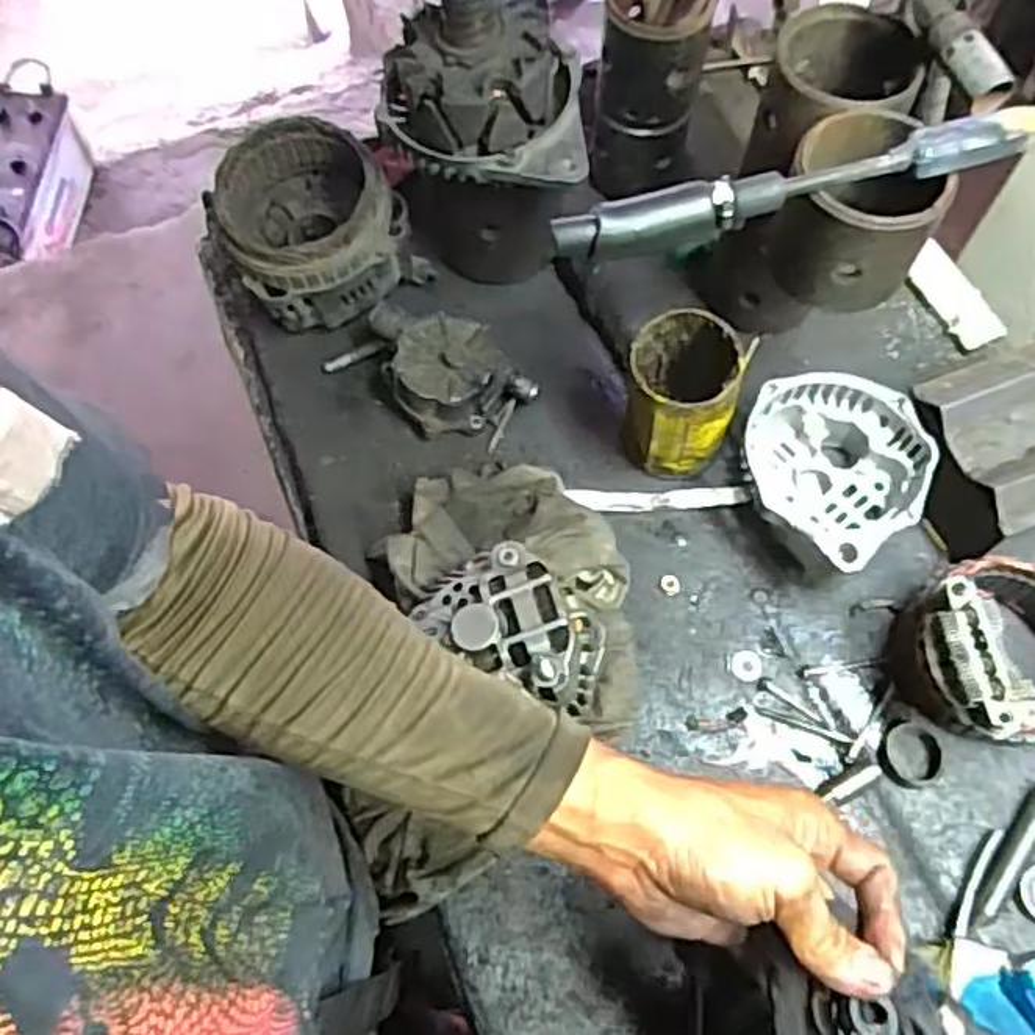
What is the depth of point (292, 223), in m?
0.66
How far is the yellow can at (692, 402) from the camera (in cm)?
64.3
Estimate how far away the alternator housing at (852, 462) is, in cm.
62.8
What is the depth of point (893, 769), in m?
0.57
